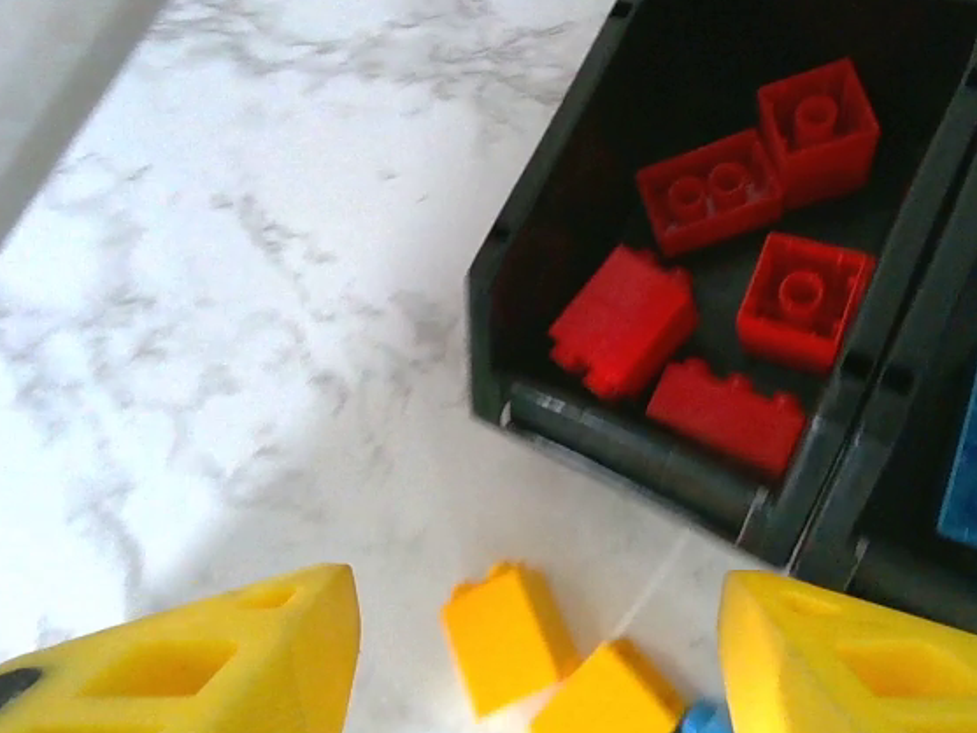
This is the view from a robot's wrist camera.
1. Wider than 6.5 cm? I mean the yellow lego.
No
2. Can you measure the yellow lego located at [509, 628] to the black bin located at [539, 209]? (Unit: centimetres) Leave out the unit.
14.0
3. Camera distance of the yellow lego? (Unit: centimetres) Leave out the unit.
23.0
